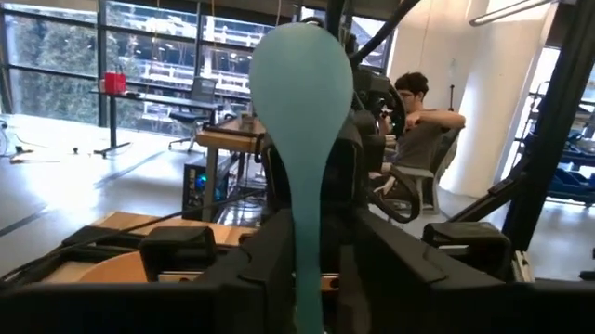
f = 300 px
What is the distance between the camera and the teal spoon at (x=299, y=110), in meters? 0.100
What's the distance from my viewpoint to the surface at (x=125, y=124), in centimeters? 442.1
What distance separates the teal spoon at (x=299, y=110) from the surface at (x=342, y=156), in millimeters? 57
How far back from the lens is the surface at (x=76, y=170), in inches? 128.4
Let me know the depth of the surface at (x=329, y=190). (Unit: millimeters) 161
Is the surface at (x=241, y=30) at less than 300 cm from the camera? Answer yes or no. no
